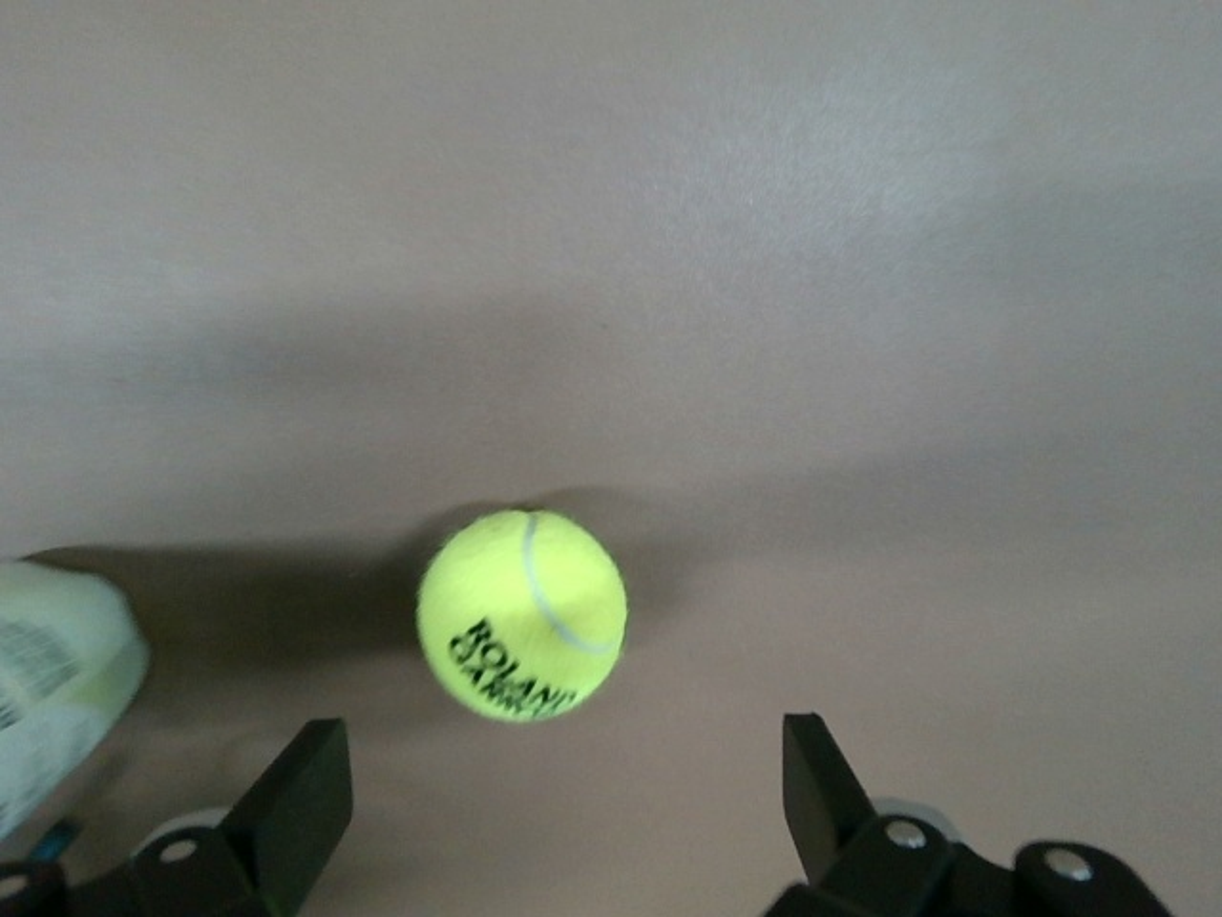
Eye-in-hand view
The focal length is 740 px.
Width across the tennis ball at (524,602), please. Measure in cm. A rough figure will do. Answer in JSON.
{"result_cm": 7}
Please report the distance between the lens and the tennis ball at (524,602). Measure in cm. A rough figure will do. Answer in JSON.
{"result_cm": 22}
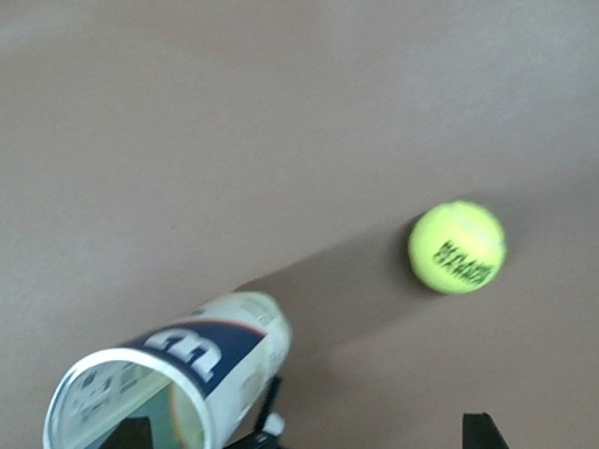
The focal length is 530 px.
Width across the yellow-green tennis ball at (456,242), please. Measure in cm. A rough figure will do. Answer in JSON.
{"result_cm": 7}
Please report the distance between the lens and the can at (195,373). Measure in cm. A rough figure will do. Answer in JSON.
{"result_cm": 24}
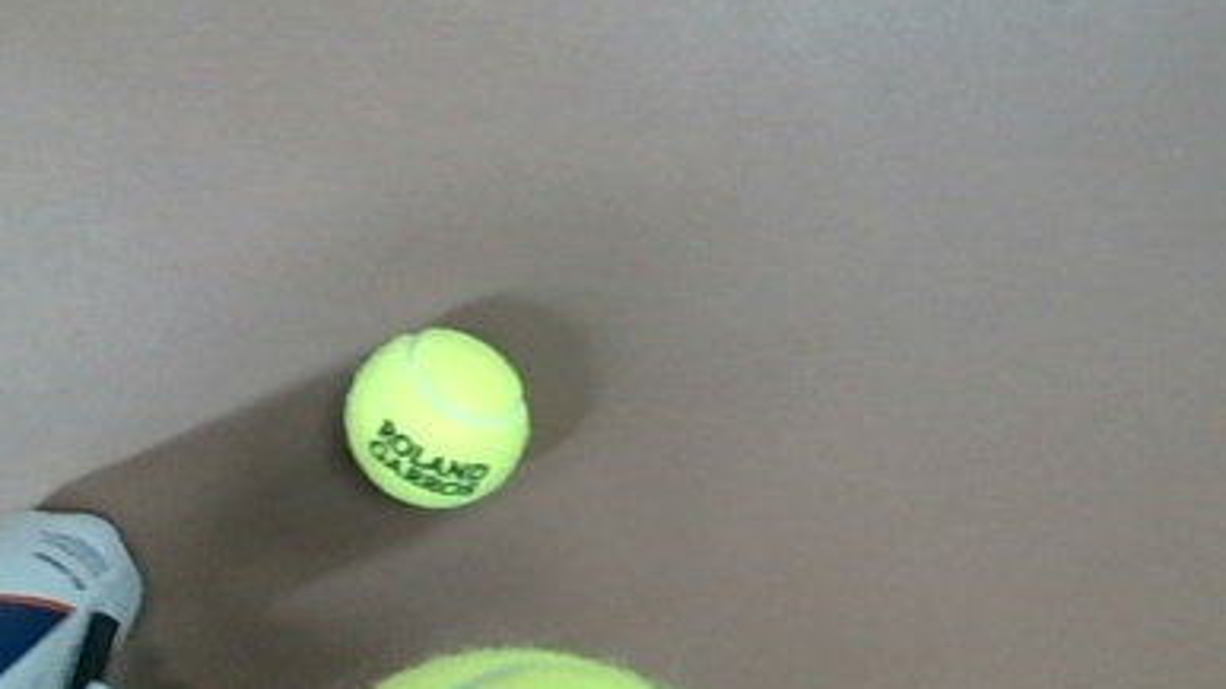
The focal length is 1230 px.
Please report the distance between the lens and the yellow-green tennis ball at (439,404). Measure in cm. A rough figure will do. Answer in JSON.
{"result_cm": 44}
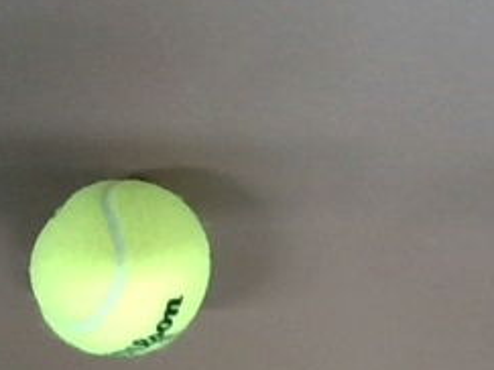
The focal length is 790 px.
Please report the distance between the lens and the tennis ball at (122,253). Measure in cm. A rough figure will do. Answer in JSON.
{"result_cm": 28}
